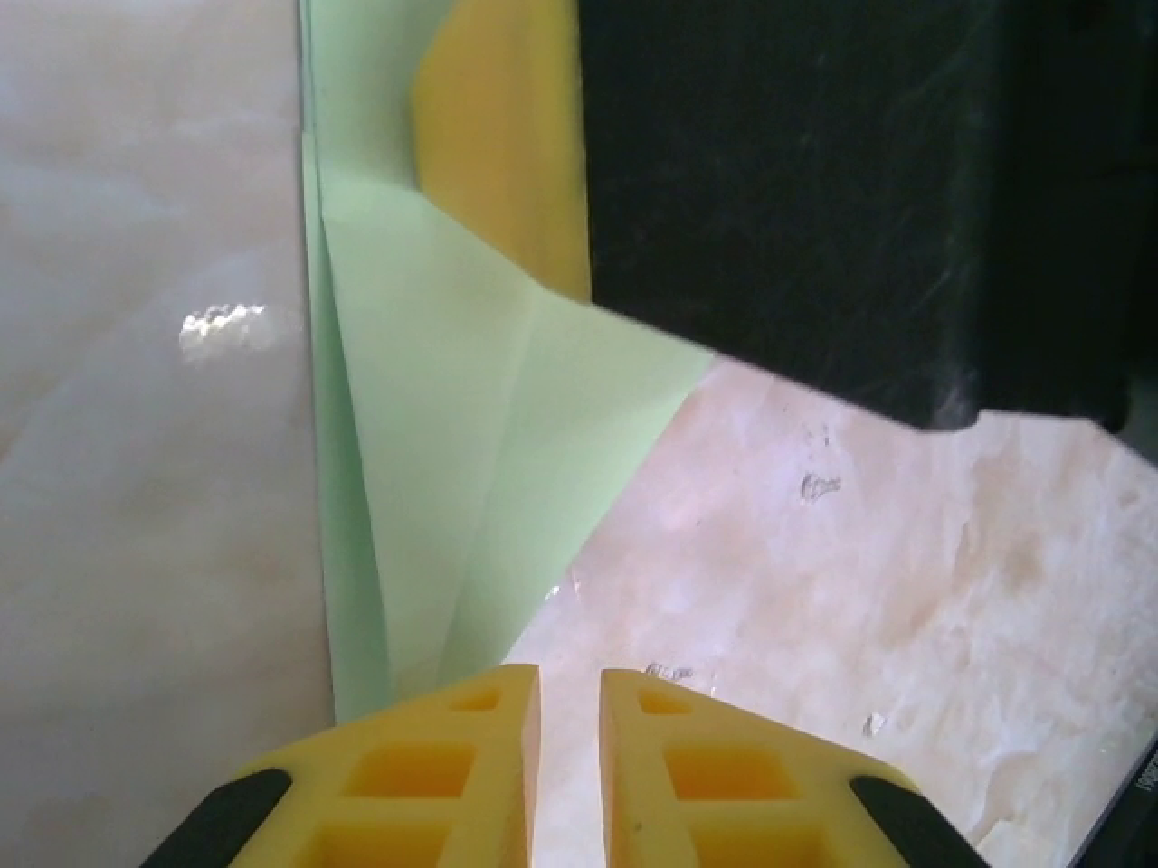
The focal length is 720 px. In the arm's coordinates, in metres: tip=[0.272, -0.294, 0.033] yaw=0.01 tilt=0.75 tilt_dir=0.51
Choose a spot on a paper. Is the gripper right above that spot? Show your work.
Paper: at (471, 434)
Going straight down, the gripper lands at: (494, 652)
Error right in the picture ≈ -0.004 m
Error up in the picture ≈ 0.033 m
Picture right, in the arm's axes = (cos(yaw), sin(yaw)) = (cos(0.01), sin(0.01)) = (1.000, 0.010)
Picture up, in the arm's axes = (-sin(yaw), cos(yaw)) = (-0.010, 1.000)
Move = error right × picture right + error up × picture up = -0.004 × (1.000, 0.010) + 0.033 × (-0.010, 1.000) = (-0.004, 0.033) m
New position = tip + move = (0.272, -0.294) + (-0.004, 0.033) = (0.268, -0.261) m
Length of the move = √((-0.004)² + 0.033²) = 0.033 m
Lined up (within 0.02 m)? 0.033 ≥ 0.02, so no
